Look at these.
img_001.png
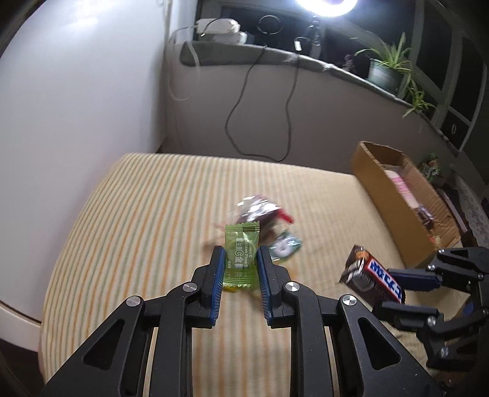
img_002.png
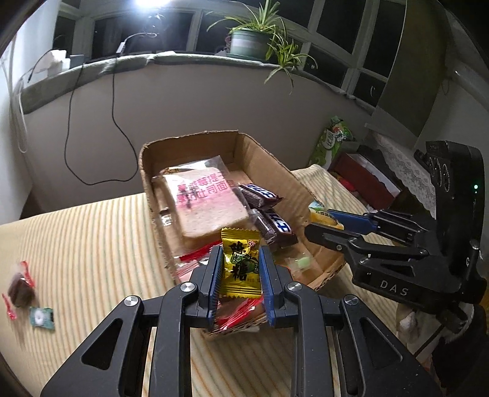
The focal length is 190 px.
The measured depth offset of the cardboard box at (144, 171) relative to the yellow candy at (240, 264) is 8.3 cm.
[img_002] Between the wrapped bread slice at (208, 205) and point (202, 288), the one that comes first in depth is point (202, 288).
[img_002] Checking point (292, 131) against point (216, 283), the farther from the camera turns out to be point (292, 131).
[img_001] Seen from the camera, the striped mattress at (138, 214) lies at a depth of 20.4 cm.
